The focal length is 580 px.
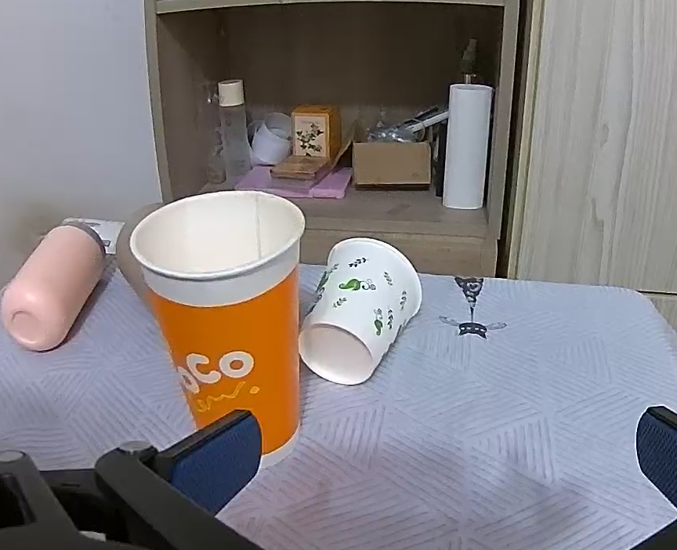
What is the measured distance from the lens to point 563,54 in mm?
573

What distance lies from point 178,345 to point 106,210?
3.682ft

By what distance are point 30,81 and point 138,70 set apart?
0.300 m

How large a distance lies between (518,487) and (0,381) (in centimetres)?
36.2

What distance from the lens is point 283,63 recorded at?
3.168 ft

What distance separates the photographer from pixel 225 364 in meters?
0.262

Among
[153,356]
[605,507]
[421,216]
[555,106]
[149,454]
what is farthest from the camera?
[421,216]

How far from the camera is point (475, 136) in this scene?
759 millimetres

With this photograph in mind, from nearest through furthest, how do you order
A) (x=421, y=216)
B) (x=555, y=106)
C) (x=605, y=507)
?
(x=605, y=507), (x=555, y=106), (x=421, y=216)

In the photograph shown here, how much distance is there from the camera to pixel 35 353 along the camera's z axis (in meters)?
0.405

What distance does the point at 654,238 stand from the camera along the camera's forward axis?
25.52 inches

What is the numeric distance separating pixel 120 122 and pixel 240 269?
1070 millimetres

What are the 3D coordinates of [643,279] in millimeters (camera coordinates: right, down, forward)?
(390, 5, 677)

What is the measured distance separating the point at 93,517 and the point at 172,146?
0.787m

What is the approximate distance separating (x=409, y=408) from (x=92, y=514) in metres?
0.279

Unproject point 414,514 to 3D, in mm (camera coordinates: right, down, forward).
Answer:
(35, 121, 276)

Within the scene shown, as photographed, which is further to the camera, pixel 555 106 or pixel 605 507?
pixel 555 106

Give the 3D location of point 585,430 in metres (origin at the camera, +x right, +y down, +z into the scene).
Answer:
(0.145, 0.094, 0.317)

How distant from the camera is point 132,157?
3.911ft

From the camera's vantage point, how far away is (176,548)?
0.213ft

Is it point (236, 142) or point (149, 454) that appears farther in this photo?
point (236, 142)

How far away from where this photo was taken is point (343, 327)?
1.127ft
